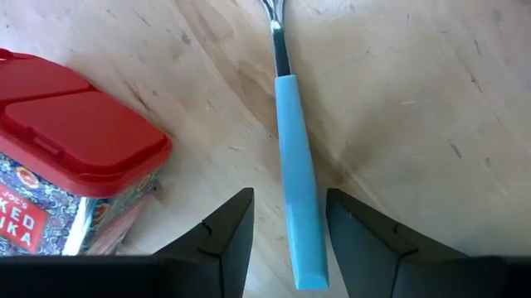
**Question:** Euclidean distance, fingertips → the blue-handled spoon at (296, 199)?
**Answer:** About 0.014 m from the blue-handled spoon at (296, 199).

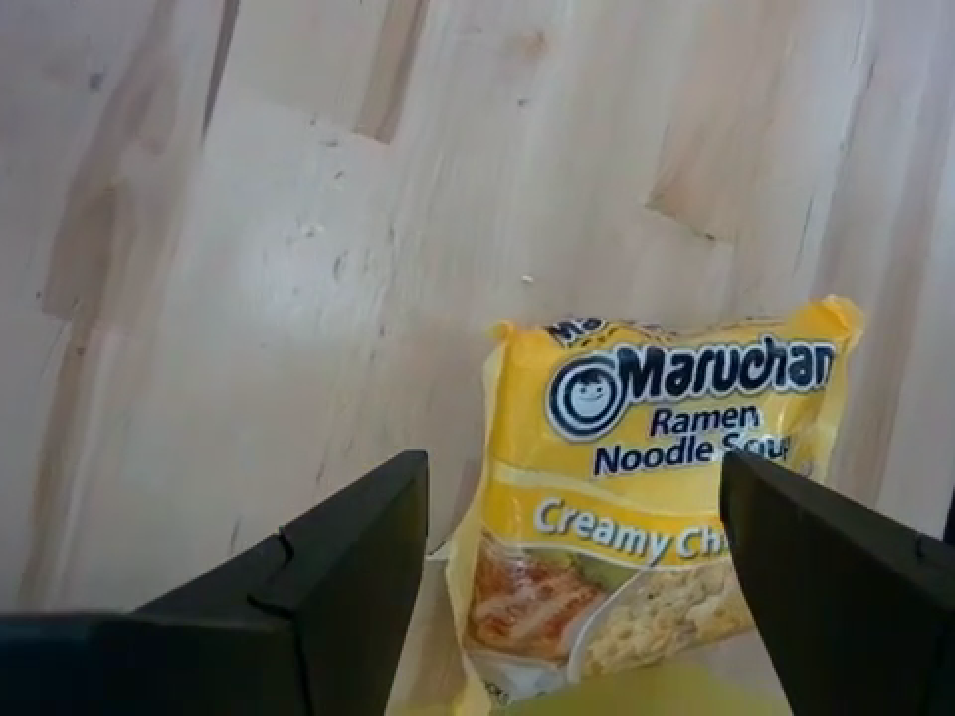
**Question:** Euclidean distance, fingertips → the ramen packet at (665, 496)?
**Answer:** About 0.077 m from the ramen packet at (665, 496).

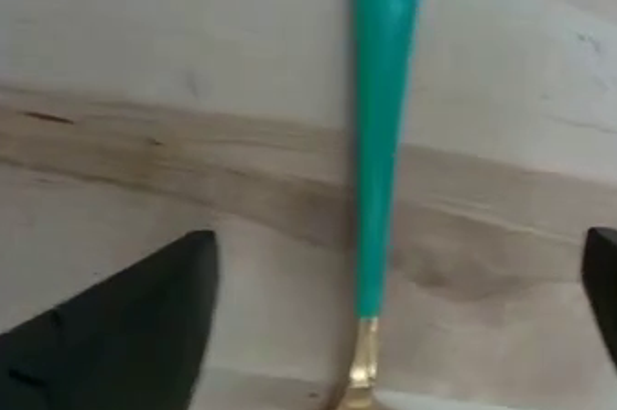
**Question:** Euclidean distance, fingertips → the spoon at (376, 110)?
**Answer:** About 0.029 m from the spoon at (376, 110).

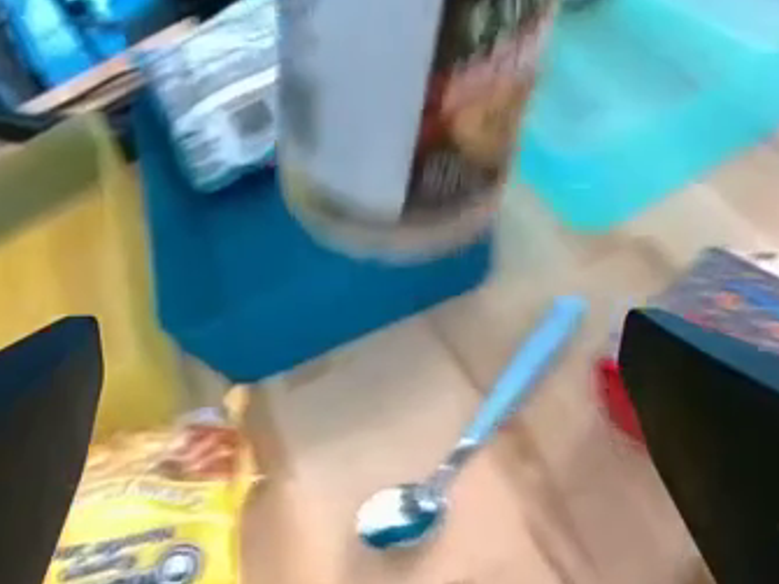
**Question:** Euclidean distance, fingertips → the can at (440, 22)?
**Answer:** About 0.060 m from the can at (440, 22).

